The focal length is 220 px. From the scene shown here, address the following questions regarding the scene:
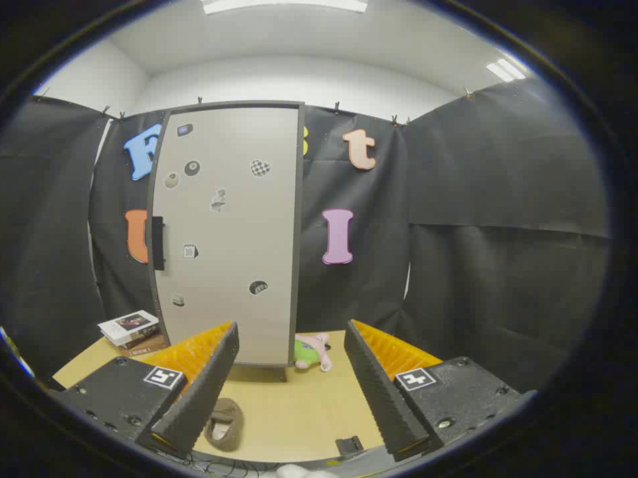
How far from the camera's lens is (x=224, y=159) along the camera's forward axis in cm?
44.3

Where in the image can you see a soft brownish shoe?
(225, 423)

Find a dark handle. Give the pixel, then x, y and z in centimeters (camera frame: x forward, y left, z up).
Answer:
(158, 243), at (41.8, 38.0, -0.8)

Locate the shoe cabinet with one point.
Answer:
(227,232)

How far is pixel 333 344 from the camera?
2.907ft

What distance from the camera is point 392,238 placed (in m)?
1.19

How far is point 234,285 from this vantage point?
0.48 meters

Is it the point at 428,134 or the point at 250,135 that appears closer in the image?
the point at 250,135

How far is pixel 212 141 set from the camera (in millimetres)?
434

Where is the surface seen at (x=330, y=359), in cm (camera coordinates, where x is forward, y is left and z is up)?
(74.1, -6.3, -54.4)

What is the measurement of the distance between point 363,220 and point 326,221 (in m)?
0.20

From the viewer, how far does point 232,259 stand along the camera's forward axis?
469 millimetres

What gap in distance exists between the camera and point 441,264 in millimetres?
977

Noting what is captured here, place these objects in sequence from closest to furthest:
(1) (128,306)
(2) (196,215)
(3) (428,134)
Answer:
(2) (196,215) < (1) (128,306) < (3) (428,134)

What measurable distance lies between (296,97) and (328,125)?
1.001ft

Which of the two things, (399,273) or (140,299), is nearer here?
(140,299)

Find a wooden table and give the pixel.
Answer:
(298, 411)

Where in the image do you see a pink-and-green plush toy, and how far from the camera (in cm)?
(312,352), 66.5 cm

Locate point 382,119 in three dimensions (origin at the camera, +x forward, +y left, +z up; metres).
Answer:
(1.174, -0.440, 0.882)

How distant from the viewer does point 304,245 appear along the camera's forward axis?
1.06m

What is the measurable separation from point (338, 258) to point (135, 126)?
5.025 ft

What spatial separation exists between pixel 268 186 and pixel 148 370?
18.29 inches
